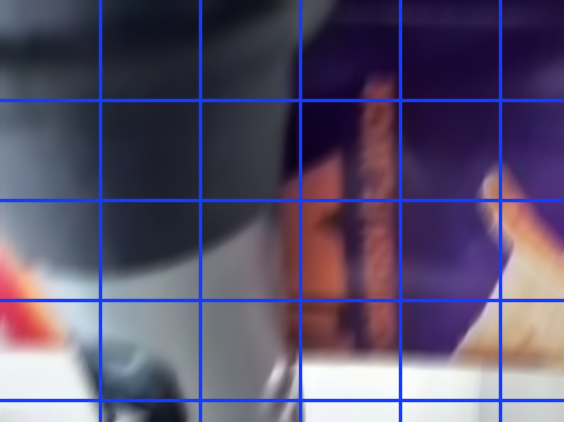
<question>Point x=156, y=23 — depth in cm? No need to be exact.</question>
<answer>5</answer>
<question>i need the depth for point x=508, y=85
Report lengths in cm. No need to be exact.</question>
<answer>7</answer>
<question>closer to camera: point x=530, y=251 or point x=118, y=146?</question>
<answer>point x=118, y=146</answer>
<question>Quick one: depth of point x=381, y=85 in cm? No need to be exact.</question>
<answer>8</answer>
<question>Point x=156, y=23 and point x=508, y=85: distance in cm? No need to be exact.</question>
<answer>4</answer>
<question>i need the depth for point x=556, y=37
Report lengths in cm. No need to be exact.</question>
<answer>7</answer>
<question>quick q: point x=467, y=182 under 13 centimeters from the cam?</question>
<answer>Yes</answer>
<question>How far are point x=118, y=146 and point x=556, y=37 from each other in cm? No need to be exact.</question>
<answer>5</answer>
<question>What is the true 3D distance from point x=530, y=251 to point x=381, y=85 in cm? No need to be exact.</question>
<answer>3</answer>
